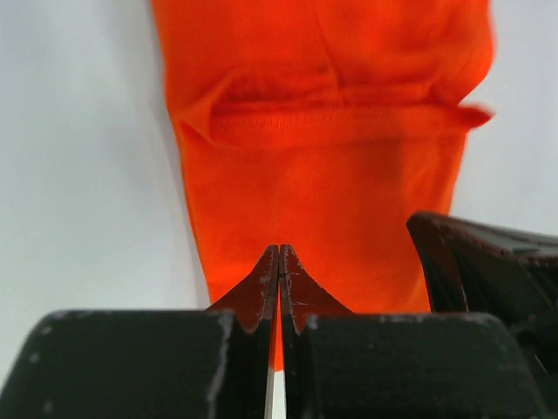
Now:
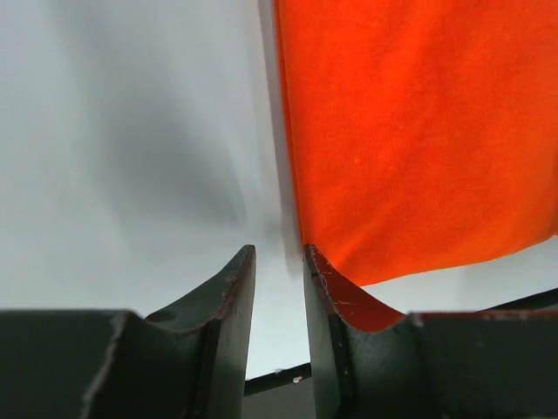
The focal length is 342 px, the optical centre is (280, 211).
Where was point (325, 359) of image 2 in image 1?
on the gripper
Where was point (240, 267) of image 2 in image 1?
on the gripper
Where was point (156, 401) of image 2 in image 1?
on the gripper
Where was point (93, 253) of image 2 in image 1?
out of view
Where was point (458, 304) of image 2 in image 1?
out of view
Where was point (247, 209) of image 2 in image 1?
out of view
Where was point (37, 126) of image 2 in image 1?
out of view
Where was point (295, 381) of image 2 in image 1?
out of view
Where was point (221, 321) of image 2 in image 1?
on the gripper
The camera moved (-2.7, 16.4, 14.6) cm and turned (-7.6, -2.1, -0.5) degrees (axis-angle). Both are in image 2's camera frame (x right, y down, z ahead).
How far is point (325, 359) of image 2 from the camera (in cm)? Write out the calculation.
In image 1: it moves with the camera, so can't triangulate
Estimated depth ≈ 7.7 cm
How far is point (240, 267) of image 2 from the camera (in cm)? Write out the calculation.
In image 1: it moves with the camera, so can't triangulate
Estimated depth ≈ 11.4 cm
